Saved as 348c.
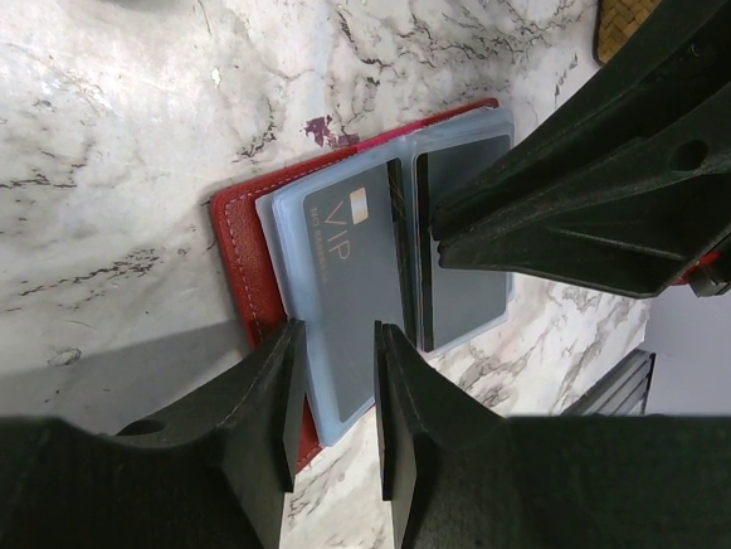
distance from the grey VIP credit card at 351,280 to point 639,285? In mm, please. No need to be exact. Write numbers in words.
one hundred four millimetres
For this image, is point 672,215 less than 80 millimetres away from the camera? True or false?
false
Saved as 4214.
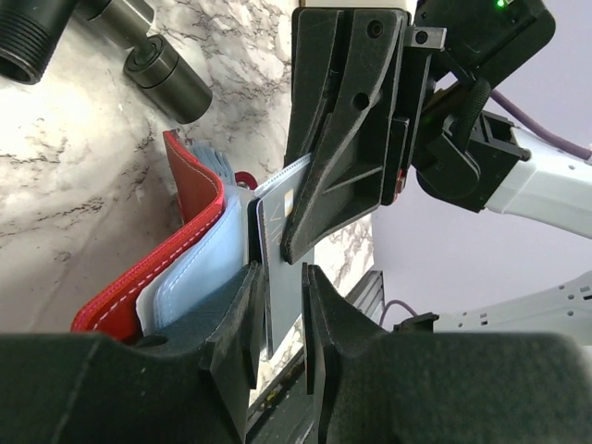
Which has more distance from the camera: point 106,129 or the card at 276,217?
point 106,129
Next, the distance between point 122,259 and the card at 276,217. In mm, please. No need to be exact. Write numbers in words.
eighty-eight millimetres
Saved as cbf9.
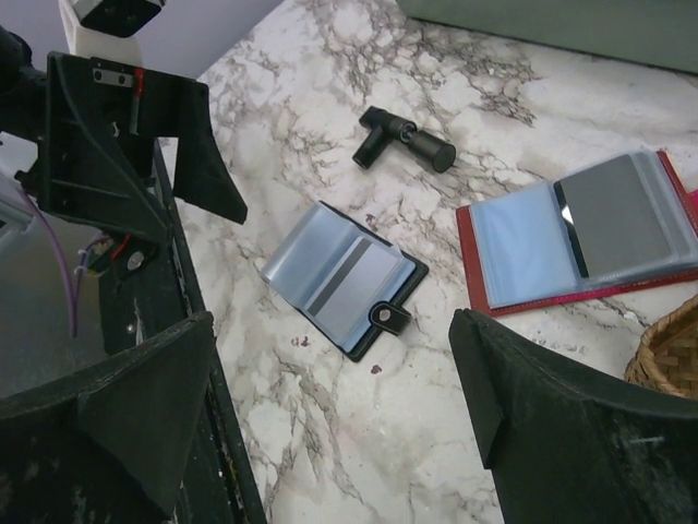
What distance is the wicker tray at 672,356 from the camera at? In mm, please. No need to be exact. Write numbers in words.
two hundred fifty-nine millimetres
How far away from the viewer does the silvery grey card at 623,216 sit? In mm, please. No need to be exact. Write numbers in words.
two hundred ninety-three millimetres
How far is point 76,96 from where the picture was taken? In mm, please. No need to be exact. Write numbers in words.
two hundred fifty-three millimetres
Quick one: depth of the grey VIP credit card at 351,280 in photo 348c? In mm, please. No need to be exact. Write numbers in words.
one hundred sixty-nine millimetres
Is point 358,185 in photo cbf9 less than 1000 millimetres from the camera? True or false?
true
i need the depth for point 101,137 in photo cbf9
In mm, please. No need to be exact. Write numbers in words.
two hundred sixty-three millimetres
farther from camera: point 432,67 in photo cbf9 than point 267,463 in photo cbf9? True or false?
true
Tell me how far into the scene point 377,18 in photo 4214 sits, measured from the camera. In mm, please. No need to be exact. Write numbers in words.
one hundred sixty millimetres
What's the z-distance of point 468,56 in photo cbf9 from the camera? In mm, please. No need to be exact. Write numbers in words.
four hundred sixty-one millimetres
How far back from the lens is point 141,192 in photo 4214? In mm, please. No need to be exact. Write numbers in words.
one hundred ninety-four millimetres
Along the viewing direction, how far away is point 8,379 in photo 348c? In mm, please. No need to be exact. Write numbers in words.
one hundred seven millimetres
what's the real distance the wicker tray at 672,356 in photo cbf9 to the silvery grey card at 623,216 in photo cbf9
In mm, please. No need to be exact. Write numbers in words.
ninety-six millimetres
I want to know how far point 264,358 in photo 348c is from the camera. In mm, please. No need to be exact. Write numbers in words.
one hundred ten millimetres
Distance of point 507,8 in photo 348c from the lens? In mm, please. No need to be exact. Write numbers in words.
two hundred thirty-four millimetres
